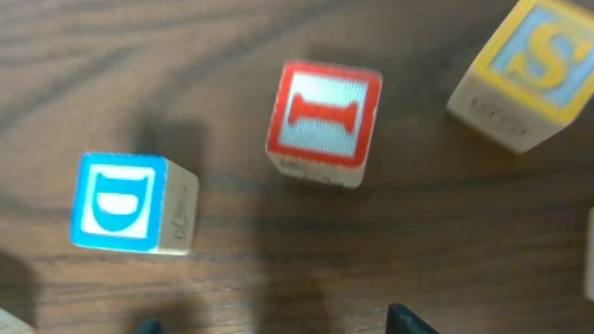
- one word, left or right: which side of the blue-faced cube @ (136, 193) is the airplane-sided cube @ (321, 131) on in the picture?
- right
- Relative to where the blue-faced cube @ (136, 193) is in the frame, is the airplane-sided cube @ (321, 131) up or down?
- up
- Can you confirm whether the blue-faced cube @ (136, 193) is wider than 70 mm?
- no
